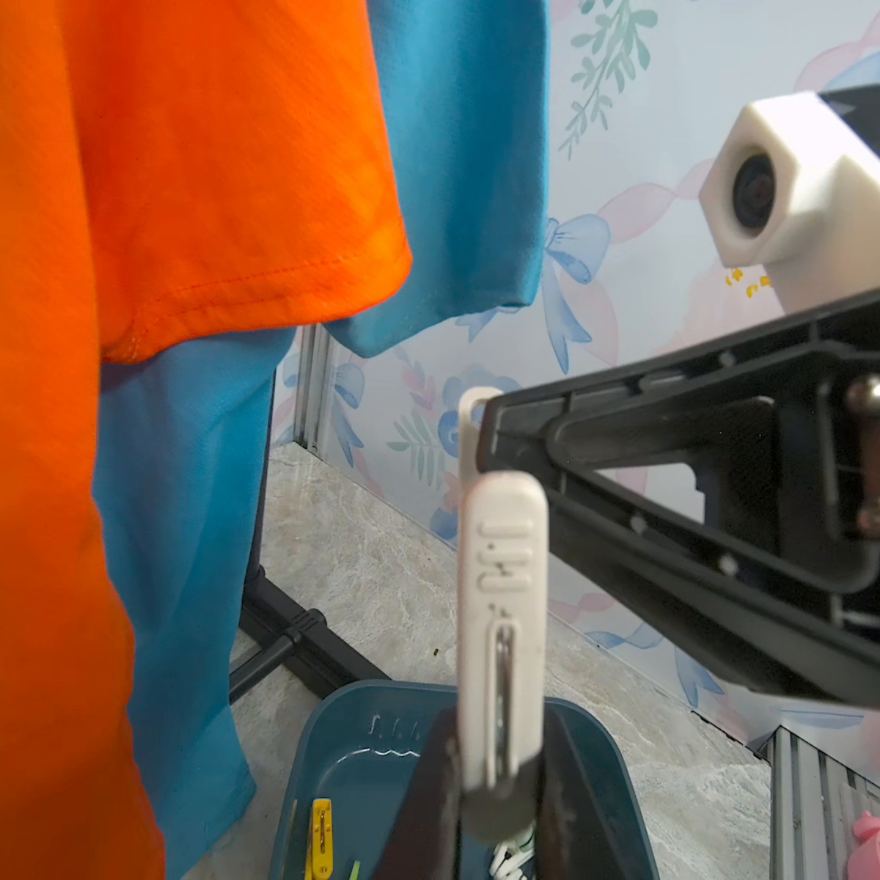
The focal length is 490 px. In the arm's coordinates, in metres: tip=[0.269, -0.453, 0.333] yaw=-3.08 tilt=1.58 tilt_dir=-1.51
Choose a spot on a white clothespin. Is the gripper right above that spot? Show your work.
White clothespin: at (501, 609)
Where the gripper would land: (498, 726)
Error right in the image ≈ -0.009 m
Error up in the image ≈ -0.005 m (as if seen from straight overhead; perspective puts the point's pixel above the landing spot)
Image right, in the arm's axes = (cos(yaw), sin(yaw)) = (cos(-3.08), sin(-3.08)) = (-0.998, -0.062)
Image up, in the arm's axes = (-sin(yaw), cos(yaw)) = (0.062, -0.998)
Move = error right × image right + error up × image up = -0.009 × (-0.998, -0.062) + (-0.005) × (0.062, -0.998) = (0.009, 0.006) m
Target = tip + move = (0.269, -0.453) + (0.009, 0.006) = (0.278, -0.447) m
Distance to move = √(0.009² + 0.006²) = 0.011 m
Lined up (within 0.02 m)? 0.011 < 0.02, so yes
